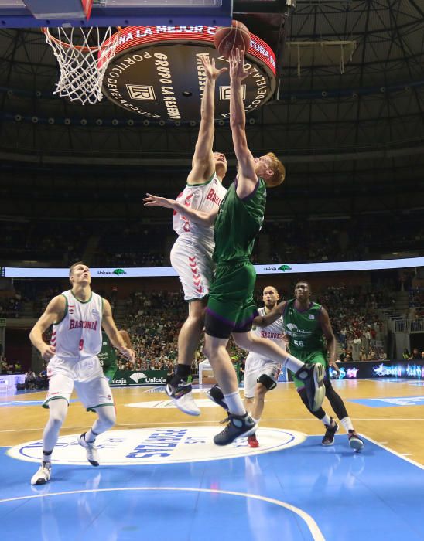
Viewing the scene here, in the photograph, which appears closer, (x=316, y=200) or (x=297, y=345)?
(x=297, y=345)

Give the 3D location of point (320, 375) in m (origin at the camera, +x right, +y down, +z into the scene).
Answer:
(1.00, 0.97, 4.80)

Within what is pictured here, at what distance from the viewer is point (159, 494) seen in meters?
4.68

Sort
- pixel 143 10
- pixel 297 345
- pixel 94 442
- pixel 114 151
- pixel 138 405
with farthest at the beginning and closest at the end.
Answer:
pixel 114 151
pixel 138 405
pixel 297 345
pixel 94 442
pixel 143 10

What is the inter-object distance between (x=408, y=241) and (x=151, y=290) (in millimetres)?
16564

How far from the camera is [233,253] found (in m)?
4.04

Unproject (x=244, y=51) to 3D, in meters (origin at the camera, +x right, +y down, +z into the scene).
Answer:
(0.26, -1.74, 4.14)

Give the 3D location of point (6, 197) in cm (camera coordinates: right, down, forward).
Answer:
(-1301, -463, 3303)

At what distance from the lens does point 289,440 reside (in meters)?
7.43

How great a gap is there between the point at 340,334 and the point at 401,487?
23.6 m

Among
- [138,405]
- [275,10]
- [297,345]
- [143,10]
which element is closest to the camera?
[143,10]

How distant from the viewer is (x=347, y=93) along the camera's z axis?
82.9 ft

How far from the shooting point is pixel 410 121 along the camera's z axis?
28.8 metres

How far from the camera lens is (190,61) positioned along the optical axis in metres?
8.51

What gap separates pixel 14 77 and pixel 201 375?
670 inches

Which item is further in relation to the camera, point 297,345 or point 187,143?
point 187,143

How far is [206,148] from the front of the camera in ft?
14.4

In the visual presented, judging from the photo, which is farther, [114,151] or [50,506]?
[114,151]

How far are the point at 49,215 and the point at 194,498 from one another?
3277 cm

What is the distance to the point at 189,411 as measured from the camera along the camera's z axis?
4.18 metres

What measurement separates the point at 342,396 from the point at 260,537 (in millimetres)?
11668

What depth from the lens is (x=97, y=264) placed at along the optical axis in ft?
106

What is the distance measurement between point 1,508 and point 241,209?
3177 millimetres
